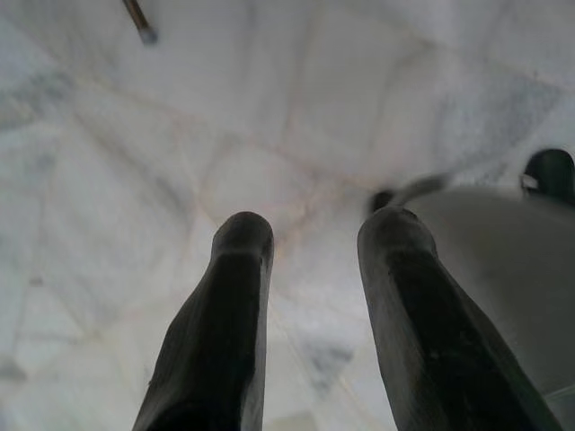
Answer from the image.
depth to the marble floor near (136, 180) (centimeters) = 61.2
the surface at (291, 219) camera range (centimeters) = 58.2
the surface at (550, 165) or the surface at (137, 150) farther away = surface at (137, 150)
